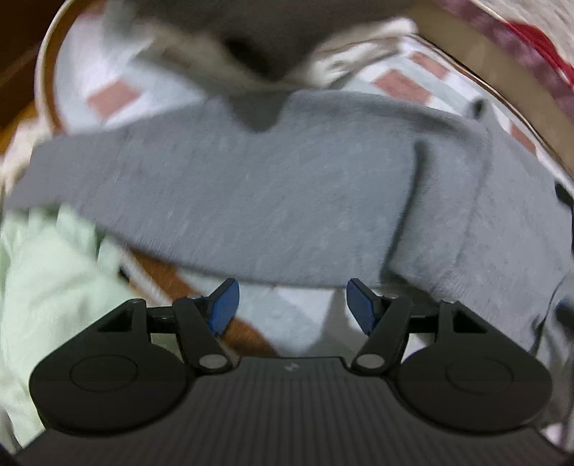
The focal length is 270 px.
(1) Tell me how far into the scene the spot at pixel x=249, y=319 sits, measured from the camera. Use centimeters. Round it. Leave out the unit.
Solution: 15
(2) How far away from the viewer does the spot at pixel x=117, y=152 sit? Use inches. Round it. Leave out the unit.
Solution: 7
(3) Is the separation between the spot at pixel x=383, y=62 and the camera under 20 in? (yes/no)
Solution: yes
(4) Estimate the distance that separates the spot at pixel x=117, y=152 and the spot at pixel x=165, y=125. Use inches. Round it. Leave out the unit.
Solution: 2
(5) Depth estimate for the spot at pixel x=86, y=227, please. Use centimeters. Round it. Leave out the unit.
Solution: 15
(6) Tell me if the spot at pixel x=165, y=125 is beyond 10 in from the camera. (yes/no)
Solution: no
